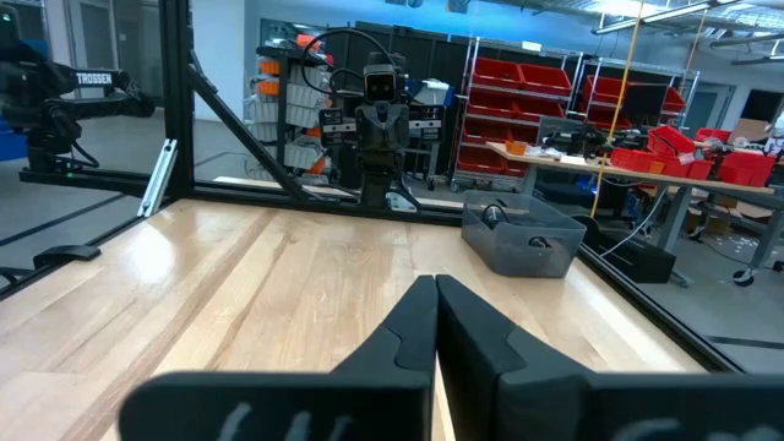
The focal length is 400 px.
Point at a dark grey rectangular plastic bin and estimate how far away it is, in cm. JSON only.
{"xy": [527, 249], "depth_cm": 55.9}
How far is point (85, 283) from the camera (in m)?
0.420
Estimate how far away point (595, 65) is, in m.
4.190
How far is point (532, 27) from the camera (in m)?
4.244
